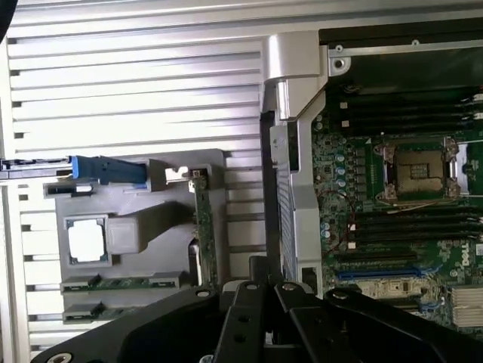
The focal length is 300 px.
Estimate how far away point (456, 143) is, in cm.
33.2
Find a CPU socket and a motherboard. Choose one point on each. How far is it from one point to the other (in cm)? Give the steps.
CPU socket: at (419, 165), depth ≈ 33.9 cm
Motherboard: at (398, 172), depth ≈ 34.0 cm
Offset across the image ≈ 2.6 cm
Depth offset = 34.0 − 33.9 = 0.1 cm
Straight-line distance = √(offset across the image² + depth offset²) = √(2.6² + 0.1²) = 2.6 cm
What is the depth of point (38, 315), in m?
0.391
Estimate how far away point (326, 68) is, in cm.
19.8
